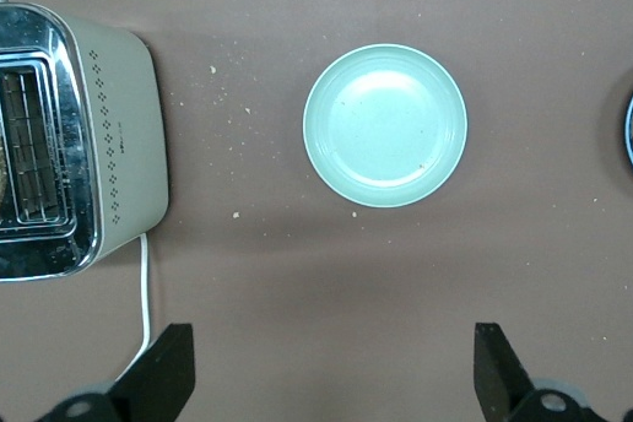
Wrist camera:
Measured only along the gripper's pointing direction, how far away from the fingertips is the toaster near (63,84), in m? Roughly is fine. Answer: 0.25 m.
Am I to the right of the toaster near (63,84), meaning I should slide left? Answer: Yes.
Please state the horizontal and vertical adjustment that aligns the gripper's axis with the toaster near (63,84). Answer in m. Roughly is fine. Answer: Left 0.25 m, then up 0.10 m.
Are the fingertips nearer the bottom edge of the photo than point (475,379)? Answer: No.
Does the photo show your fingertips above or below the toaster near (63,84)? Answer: Below.
